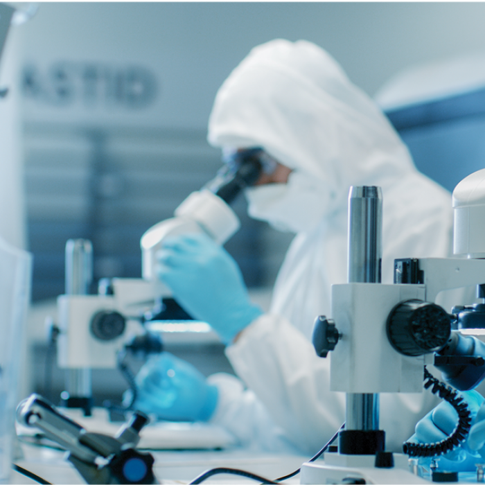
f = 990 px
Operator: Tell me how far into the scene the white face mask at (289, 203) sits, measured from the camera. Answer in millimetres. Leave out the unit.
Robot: 1481
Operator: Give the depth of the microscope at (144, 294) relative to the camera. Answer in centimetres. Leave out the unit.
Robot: 141.9
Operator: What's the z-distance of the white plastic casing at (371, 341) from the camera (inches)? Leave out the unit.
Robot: 32.6
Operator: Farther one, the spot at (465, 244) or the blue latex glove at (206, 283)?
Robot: blue latex glove at (206, 283)
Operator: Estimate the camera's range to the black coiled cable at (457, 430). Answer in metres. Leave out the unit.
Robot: 0.851
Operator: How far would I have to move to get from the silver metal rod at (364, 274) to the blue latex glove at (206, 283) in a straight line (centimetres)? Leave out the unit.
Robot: 56.4
